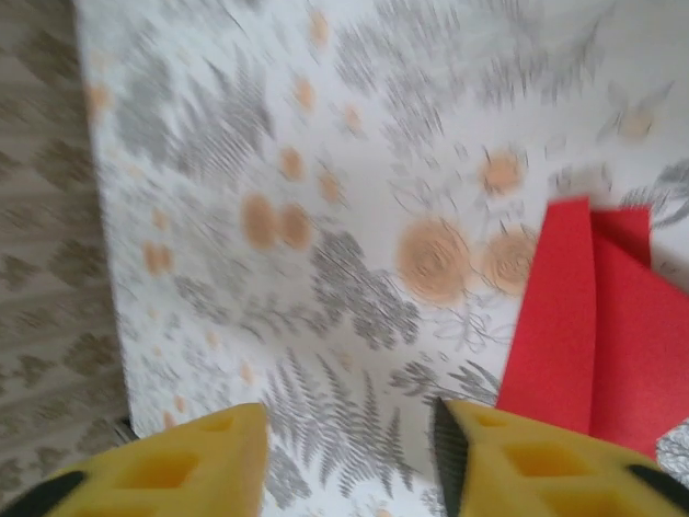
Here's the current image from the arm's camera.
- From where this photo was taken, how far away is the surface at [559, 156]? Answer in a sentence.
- It's about 159 millimetres away.
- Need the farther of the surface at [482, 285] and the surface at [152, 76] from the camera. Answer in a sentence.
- The more distant is the surface at [152, 76].
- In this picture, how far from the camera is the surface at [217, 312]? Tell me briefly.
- Approximately 374 millimetres.
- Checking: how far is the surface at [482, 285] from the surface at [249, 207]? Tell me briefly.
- Estimated: 186 millimetres.
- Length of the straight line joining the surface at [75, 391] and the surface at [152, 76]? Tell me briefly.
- Close to 502 millimetres.
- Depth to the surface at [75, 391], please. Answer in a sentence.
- Its depth is about 643 millimetres.
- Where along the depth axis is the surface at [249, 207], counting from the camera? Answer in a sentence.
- The surface at [249, 207] sits about 313 millimetres away.
